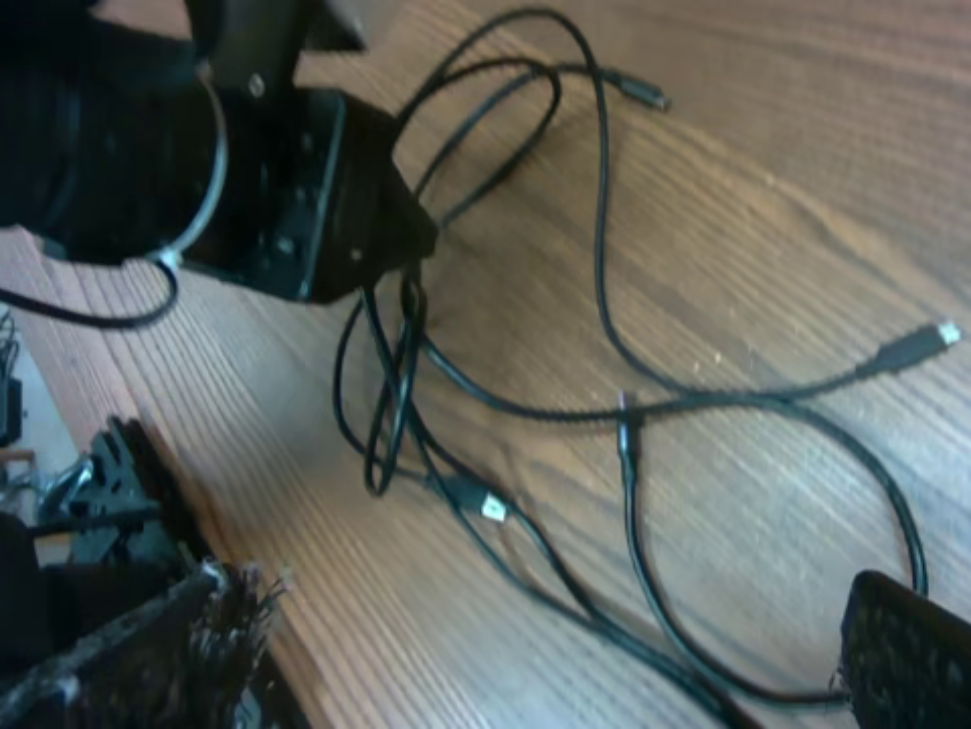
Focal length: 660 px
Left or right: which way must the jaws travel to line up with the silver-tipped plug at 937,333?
Right.
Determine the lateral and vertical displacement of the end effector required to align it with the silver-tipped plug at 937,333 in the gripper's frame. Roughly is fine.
Right 15 cm, down 3 cm.
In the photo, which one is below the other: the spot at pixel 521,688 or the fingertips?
The spot at pixel 521,688.
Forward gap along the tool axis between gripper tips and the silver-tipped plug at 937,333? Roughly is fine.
18 cm.
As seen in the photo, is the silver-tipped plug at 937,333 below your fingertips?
No.
